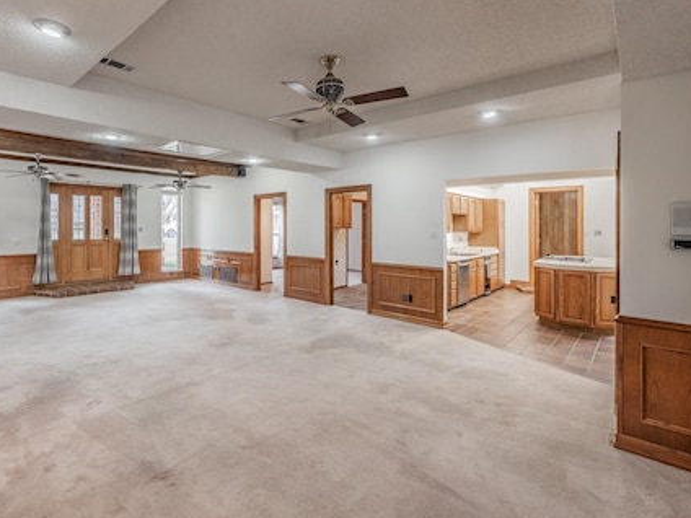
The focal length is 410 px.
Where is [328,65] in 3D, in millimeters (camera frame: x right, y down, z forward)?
(-170, -1660, 3375)

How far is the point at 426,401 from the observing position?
352 centimetres

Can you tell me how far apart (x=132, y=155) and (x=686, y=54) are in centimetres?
697

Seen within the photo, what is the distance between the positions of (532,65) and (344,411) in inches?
133

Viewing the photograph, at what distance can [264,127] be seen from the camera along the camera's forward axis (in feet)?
17.5

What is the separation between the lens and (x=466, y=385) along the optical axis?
3929 millimetres

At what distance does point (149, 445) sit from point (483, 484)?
2.00 meters

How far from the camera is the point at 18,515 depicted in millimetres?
1872

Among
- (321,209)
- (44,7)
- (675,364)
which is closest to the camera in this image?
(44,7)

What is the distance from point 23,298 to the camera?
22.7ft

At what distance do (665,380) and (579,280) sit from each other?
324 cm

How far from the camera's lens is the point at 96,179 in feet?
26.1

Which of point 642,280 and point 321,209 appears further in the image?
point 321,209

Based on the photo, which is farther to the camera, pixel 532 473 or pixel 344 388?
pixel 344 388

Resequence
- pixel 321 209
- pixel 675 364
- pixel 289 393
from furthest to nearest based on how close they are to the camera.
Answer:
pixel 321 209 > pixel 289 393 > pixel 675 364

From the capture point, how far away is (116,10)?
2.07 m

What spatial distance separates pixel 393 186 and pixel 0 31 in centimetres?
501

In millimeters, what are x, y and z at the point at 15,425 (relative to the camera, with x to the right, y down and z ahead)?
(-2335, 1179, 2625)

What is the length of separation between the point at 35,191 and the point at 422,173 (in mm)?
7310

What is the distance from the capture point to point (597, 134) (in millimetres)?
4794

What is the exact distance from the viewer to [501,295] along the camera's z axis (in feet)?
28.4

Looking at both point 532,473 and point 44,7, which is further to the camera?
point 532,473

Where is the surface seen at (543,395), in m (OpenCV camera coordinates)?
(1.59, 1.11, 3.82)
